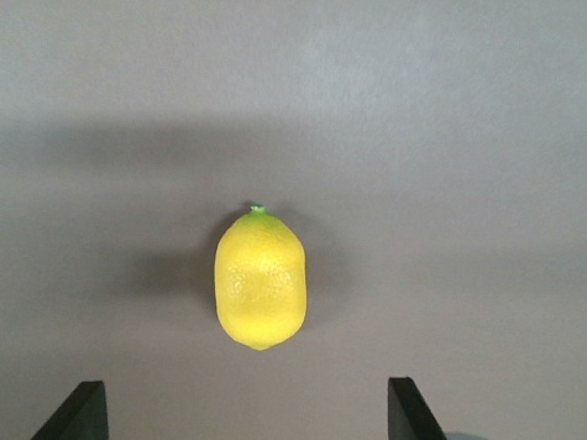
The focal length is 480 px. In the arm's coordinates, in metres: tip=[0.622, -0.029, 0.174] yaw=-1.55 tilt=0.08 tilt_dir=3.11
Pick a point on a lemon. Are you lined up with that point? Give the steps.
Lemon: at (258, 267)
Going straight down, the gripper lands at: (260, 274)
Offset right in the image: about -0.001 m
Offset up in the image: about 0.004 m
Image right, in the arm's axes = (cos(yaw), sin(yaw)) = (cos(-1.55), sin(-1.55)) = (0.021, -1.000)
Image up, in the arm's axes = (-sin(yaw), cos(yaw)) = (1.000, 0.021)
Move = offset right * image right + offset up * image up = -0.001 * (0.021, -1.000) + 0.004 * (1.000, 0.021) = (0.004, 0.001) m
Goal = tip + move = (0.622, -0.029) + (0.004, 0.001) = (0.626, -0.028) m
Distance to move = sqrt(0.004^2 + 0.001^2) = 0.004 m
Lined up (within 0.02 m)? 0.004 < 0.02, so yes
